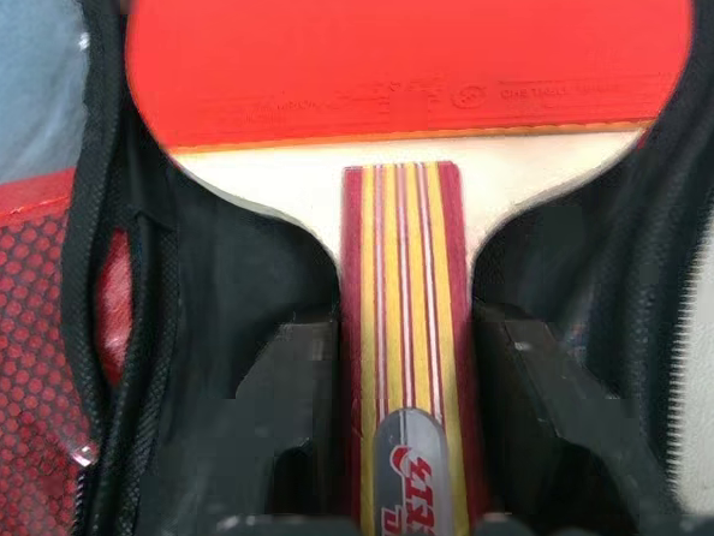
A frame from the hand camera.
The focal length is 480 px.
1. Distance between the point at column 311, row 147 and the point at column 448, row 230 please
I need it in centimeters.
approximately 3.6 centimeters
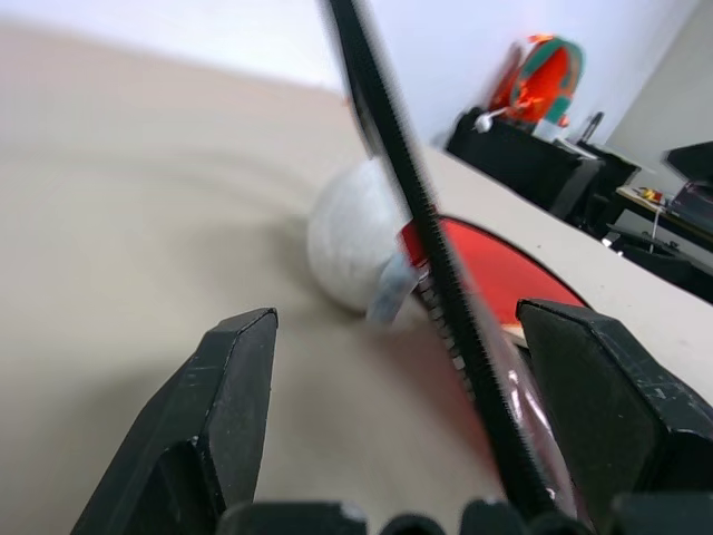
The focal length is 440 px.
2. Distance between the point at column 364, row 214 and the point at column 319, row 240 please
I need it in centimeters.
approximately 2.4 centimeters
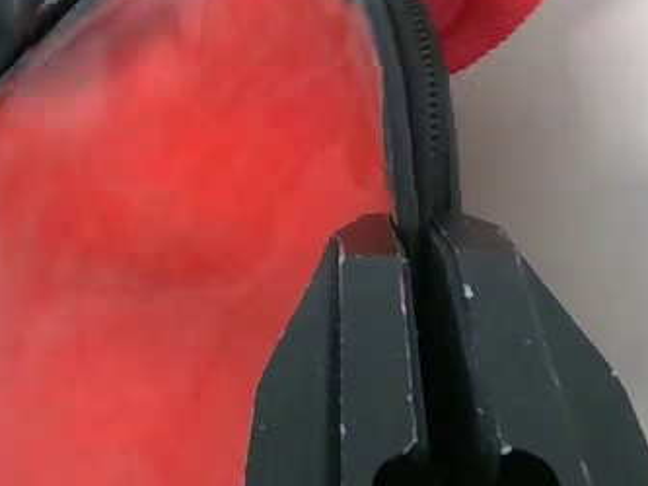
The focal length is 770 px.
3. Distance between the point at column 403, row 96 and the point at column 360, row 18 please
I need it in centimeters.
approximately 2.0 centimeters
